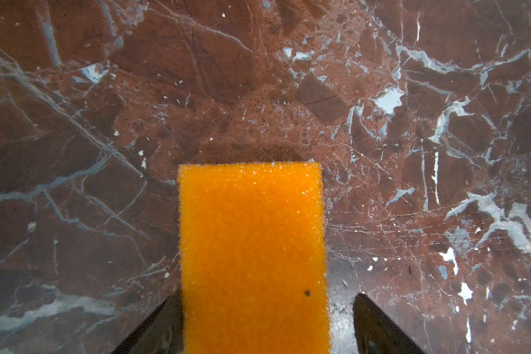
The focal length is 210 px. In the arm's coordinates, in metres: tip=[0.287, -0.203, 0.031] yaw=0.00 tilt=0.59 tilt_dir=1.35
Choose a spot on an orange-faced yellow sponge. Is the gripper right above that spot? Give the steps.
Orange-faced yellow sponge: pixel (252, 249)
Going straight down, the gripper lands at: (264, 304)
Error right in the image ≈ -0.005 m
Error up in the image ≈ 0.024 m
Image right, in the arm's axes = (cos(yaw), sin(yaw)) = (cos(0.00), sin(0.00)) = (1.000, 0.000)
Image up, in the arm's axes = (-sin(yaw), cos(yaw)) = (0.000, 1.000)
Move = error right × image right + error up × image up = -0.005 × (1.000, 0.000) + 0.024 × (0.000, 1.000) = (-0.005, 0.024) m
Goal = tip + move = (0.287, -0.203) + (-0.005, 0.024) = (0.282, -0.179) m
Distance to move = √((-0.005)² + 0.024²) = 0.025 m
Lined up (within 0.02 m)? 0.025 ≥ 0.02, so no
